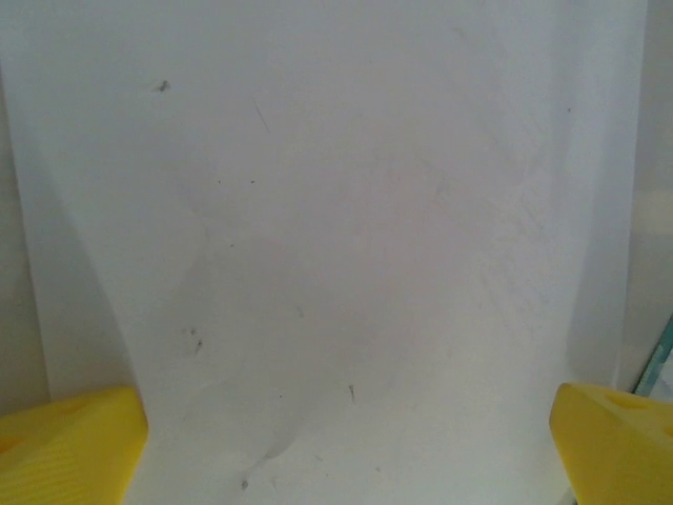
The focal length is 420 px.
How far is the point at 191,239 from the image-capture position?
93mm

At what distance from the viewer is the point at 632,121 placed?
0.552ft

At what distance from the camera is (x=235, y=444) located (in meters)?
0.10

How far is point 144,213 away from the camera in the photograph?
8.8cm

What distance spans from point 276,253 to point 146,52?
0.168ft

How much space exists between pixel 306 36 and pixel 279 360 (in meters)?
0.08

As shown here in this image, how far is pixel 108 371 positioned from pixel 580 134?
6.69 inches

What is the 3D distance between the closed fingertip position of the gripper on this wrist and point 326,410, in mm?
25

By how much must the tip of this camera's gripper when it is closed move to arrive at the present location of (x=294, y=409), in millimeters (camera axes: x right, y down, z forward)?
(-13, 8, 18)

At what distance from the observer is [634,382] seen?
19.6cm

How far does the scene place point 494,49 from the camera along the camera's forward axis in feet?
0.42

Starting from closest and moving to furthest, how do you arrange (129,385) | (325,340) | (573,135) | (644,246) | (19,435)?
1. (19,435)
2. (129,385)
3. (325,340)
4. (573,135)
5. (644,246)

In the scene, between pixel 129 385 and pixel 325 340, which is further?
pixel 325 340

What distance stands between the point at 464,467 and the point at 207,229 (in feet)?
0.40

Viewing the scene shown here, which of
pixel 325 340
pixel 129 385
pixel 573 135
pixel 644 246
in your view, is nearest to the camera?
pixel 129 385

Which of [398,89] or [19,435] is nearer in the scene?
[19,435]

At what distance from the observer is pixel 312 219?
0.350 feet

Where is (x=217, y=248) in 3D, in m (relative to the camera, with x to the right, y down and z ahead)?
(-0.028, -0.001, 0.096)

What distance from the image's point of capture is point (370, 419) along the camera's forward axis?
0.406 feet

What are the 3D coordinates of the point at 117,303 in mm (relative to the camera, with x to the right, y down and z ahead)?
(-47, 11, 88)

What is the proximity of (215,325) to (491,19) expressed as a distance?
121 millimetres

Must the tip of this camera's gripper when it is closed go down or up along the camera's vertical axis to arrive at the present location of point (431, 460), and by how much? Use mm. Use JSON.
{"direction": "down", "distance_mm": 35}

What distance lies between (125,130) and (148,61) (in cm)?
1.5

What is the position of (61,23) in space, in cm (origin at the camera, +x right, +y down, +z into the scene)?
(-5.2, -4.3, 7.7)

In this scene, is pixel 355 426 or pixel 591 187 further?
pixel 591 187

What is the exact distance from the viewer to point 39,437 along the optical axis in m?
0.07

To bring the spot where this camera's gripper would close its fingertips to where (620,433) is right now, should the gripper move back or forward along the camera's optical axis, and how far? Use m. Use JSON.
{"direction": "back", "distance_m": 0.022}
